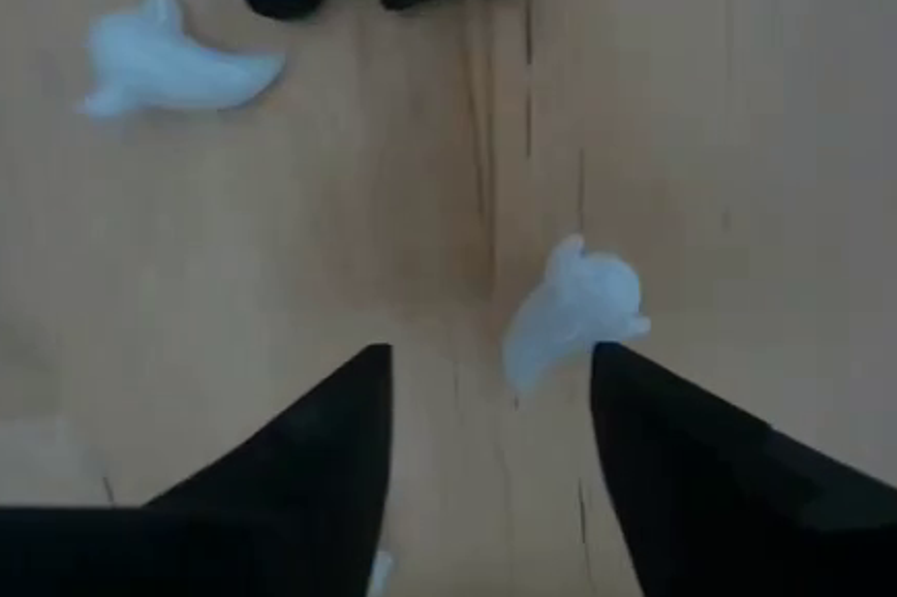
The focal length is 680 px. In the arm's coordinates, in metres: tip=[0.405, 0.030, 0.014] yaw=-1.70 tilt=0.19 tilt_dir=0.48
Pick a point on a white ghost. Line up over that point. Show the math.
White ghost: at (569, 312)
Where the gripper would land: (490, 337)
Offset right in the picture: about 0.014 m
Offset up in the picture: about 0.006 m
Picture right, in the arm's axes = (cos(yaw), sin(yaw)) = (cos(-1.70), sin(-1.70)) = (-0.129, -0.992)
Picture up, in the arm's axes = (-sin(yaw), cos(yaw)) = (0.992, -0.129)
Move = offset right * picture right + offset up * picture up = 0.014 * (-0.129, -0.992) + 0.006 * (0.992, -0.129) = (0.004, -0.015) m
Target = tip + move = (0.405, 0.030) + (0.004, -0.015) = (0.409, 0.015) m
Distance to move = sqrt(0.004^2 + (-0.015)^2) = 0.016 m
Lined up to begin with (within 0.02 m)? 0.016 < 0.02, so yes
